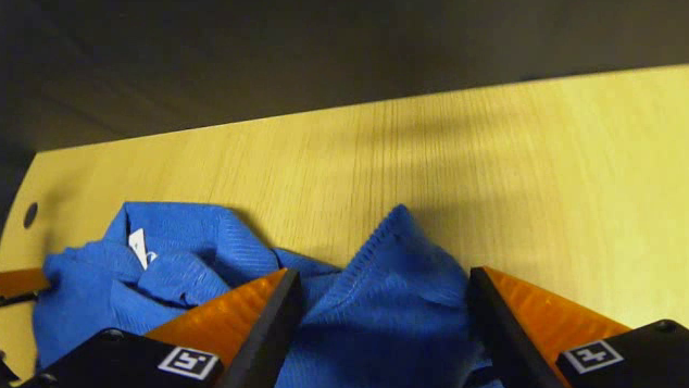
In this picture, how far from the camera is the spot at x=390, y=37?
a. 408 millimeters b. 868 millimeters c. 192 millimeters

c

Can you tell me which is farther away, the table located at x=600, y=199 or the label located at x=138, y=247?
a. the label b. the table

a

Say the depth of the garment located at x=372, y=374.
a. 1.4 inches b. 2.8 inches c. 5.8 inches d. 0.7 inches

c

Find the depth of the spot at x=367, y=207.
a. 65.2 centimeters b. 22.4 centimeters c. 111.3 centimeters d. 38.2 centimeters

b

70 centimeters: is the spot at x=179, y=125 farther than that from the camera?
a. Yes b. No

b

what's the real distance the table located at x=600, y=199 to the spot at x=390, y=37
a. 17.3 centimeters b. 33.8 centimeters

a

